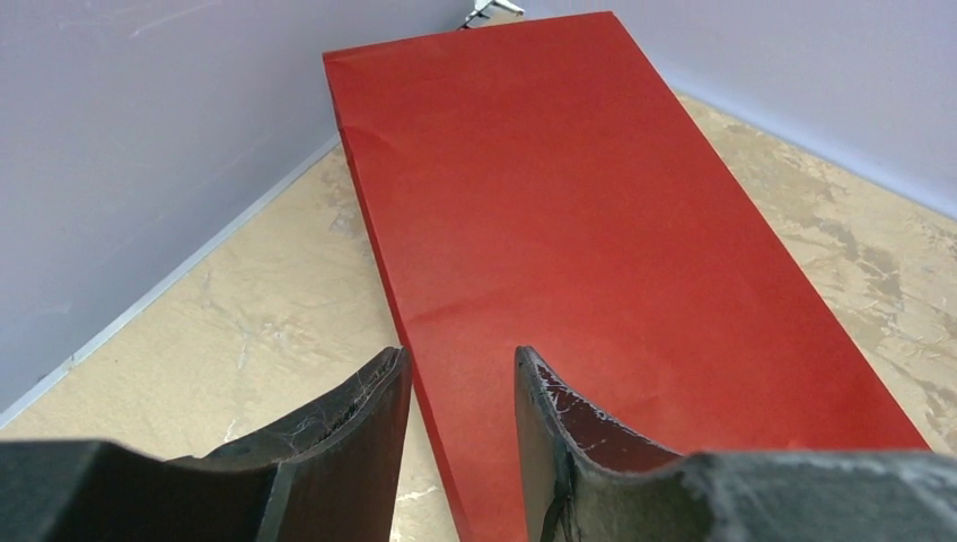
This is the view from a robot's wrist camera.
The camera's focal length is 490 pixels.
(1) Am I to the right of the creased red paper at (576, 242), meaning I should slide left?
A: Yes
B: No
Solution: B
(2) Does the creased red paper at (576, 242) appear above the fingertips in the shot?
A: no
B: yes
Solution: B
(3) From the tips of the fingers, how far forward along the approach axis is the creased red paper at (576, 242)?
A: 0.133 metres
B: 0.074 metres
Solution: A
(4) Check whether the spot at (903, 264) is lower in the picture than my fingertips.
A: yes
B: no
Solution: B
